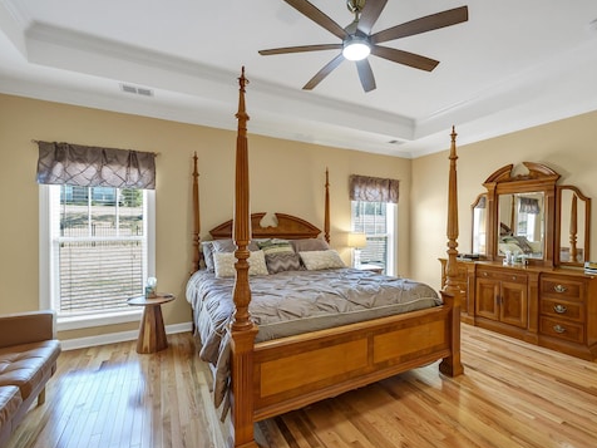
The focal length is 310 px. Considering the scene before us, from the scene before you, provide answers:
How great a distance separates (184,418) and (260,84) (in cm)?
318

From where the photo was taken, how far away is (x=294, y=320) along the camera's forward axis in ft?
6.70

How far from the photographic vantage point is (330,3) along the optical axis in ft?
7.27

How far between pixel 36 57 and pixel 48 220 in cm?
152

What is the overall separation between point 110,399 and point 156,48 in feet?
9.59

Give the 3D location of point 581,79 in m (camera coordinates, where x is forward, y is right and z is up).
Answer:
(2.72, 2.65, 1.34)

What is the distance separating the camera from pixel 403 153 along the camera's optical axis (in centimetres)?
529

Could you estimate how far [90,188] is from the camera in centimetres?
350

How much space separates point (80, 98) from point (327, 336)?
344cm

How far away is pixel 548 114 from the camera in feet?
11.2

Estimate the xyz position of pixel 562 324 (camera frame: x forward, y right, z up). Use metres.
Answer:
(2.97, 2.73, -1.04)

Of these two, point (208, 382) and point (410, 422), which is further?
point (208, 382)

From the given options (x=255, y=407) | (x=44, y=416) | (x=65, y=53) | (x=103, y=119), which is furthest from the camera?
(x=103, y=119)

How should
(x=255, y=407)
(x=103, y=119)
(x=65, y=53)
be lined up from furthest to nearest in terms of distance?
(x=103, y=119) > (x=65, y=53) > (x=255, y=407)

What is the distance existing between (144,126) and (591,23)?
4221mm

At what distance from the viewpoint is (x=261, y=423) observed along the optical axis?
209 cm

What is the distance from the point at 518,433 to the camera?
1839mm

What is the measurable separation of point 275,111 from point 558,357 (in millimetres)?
3961

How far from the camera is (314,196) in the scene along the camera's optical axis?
462cm

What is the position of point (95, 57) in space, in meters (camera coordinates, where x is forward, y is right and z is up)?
(2.87, -1.77, 1.47)

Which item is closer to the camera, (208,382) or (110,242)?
(208,382)

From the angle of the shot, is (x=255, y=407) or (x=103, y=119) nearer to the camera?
(x=255, y=407)

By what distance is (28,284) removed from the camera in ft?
10.6
